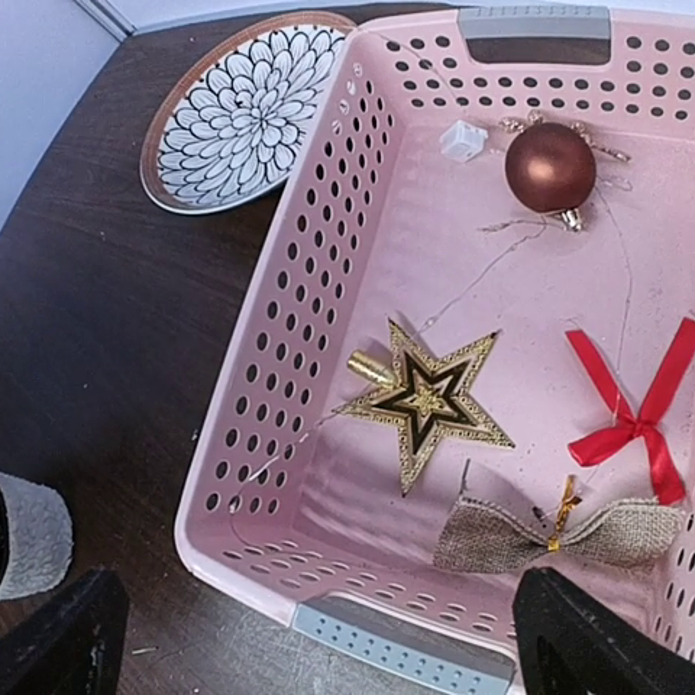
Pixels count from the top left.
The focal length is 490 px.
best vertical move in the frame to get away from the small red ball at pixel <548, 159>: down
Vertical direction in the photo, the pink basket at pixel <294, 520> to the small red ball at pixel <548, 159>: up.
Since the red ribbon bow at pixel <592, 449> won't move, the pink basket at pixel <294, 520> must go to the right in the image to meet it.
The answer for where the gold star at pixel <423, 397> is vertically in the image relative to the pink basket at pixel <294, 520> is up.
